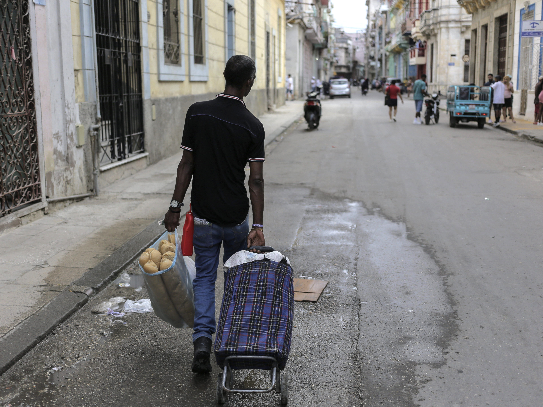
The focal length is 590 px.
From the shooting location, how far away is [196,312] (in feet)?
11.5

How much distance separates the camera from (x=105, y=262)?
5.46m

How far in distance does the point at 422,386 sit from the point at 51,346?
7.91 feet

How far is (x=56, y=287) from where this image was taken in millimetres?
4830

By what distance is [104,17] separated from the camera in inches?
373

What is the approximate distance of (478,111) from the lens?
63.1 ft

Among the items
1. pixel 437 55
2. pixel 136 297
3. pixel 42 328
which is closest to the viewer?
pixel 42 328

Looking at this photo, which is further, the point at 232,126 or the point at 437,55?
the point at 437,55

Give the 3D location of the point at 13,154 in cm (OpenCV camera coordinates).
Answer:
(-296, -57, 674)

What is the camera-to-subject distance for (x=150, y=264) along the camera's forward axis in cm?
346

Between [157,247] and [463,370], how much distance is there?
1.99 meters

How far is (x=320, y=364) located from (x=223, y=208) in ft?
3.79

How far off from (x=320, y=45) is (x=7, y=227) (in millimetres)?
59225

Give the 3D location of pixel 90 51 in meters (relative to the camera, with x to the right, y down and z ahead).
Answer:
(-2.64, -2.22, 8.60)

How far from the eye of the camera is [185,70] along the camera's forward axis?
44.6ft

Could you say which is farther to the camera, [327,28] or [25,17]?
[327,28]

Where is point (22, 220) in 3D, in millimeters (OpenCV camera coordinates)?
(-2858, 196, 6752)

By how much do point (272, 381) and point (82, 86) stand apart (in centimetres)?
662

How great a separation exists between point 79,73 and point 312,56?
5486cm

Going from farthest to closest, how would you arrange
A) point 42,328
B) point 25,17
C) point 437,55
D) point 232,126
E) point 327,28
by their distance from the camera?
point 327,28 > point 437,55 > point 25,17 > point 42,328 > point 232,126

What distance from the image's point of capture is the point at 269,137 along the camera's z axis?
17376 mm

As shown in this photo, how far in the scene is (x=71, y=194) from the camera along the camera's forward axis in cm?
808

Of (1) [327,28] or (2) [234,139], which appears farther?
(1) [327,28]
